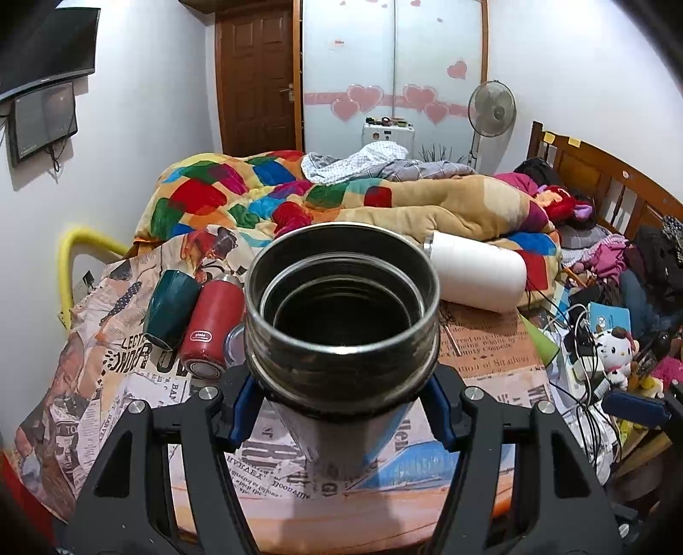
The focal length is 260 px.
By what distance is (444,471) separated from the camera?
17.4cm

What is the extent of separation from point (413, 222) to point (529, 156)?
1295 mm

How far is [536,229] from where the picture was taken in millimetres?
618

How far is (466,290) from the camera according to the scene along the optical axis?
28.9cm

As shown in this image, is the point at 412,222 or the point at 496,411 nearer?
the point at 496,411

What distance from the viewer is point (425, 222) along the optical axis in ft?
2.033

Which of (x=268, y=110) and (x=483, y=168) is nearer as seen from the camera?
(x=483, y=168)

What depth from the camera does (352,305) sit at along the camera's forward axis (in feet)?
0.359

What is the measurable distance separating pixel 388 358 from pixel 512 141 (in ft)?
6.889

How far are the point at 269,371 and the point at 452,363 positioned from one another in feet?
0.815

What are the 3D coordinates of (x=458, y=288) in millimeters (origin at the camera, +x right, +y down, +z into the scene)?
(139, 15, 291)

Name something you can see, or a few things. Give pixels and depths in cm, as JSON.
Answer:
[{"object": "red cup", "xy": [209, 329], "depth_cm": 23.6}, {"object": "green cup", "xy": [171, 308], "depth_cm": 26.2}, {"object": "dark steel cup", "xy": [342, 316], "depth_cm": 11.3}, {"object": "quilt-covered bed", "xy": [342, 197], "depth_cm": 75.9}]

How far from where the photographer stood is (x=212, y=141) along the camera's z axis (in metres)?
2.321

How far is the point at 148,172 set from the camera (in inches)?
52.41

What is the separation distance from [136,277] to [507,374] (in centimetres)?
79.3

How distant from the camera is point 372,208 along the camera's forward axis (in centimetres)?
69.7

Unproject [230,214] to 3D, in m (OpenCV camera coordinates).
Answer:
(-0.309, -0.169, 0.669)

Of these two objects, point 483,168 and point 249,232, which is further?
point 483,168
